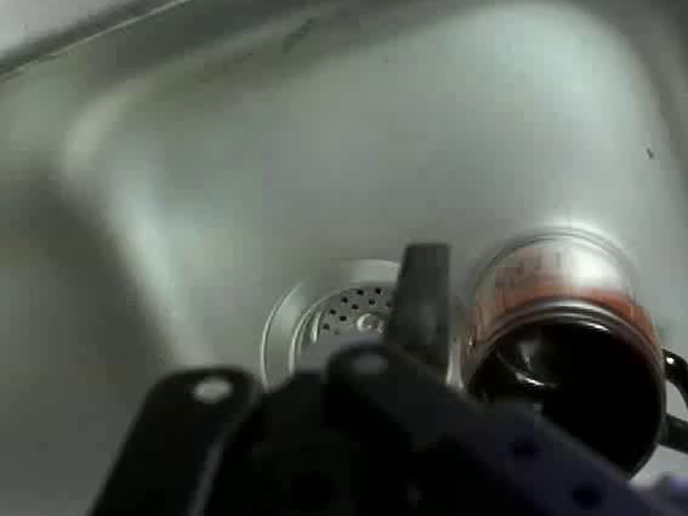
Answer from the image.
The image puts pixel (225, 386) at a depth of 11.3 cm.
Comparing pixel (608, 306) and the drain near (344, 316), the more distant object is the drain near (344, 316).
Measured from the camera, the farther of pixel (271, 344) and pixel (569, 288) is pixel (271, 344).
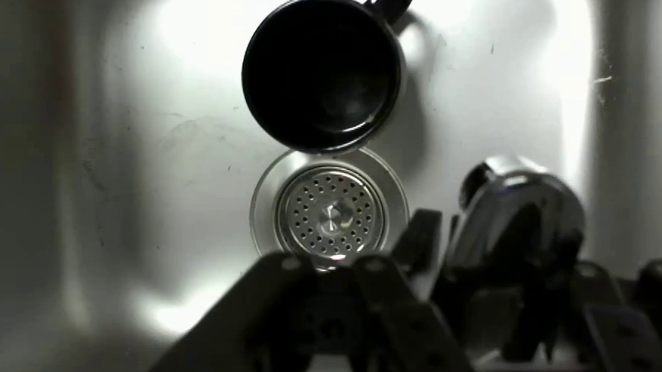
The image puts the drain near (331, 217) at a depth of 43.4 cm.
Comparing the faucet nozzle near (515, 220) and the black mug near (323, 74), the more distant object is the black mug.
